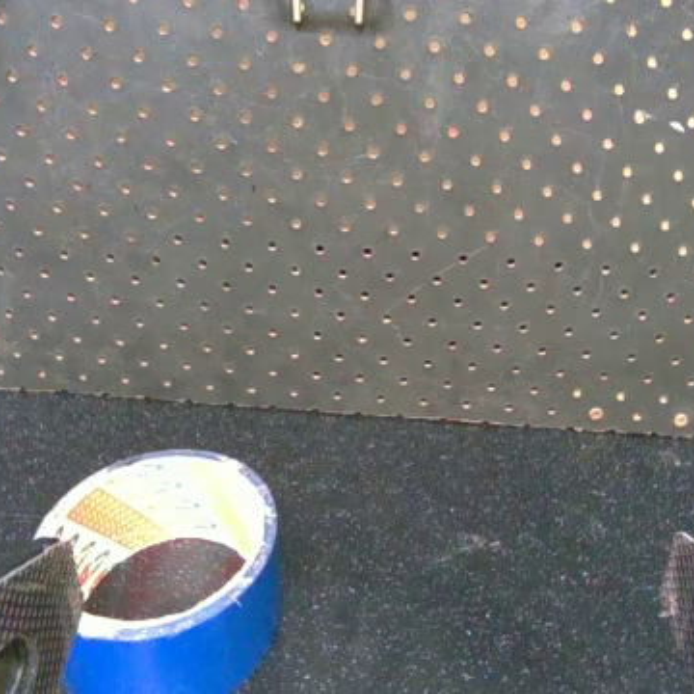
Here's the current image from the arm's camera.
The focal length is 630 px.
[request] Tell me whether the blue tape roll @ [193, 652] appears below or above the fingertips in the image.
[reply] In the image, the blue tape roll @ [193, 652] is below the fingertips.
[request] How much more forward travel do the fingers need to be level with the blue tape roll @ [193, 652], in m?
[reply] 0.062 m more.
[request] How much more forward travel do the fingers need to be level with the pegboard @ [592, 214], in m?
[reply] 0.253 m more.
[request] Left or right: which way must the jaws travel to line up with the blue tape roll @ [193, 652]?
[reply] left
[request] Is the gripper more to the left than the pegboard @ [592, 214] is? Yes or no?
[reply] Yes
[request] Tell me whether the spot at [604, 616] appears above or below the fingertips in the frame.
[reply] In the frame, the spot at [604, 616] is below the fingertips.
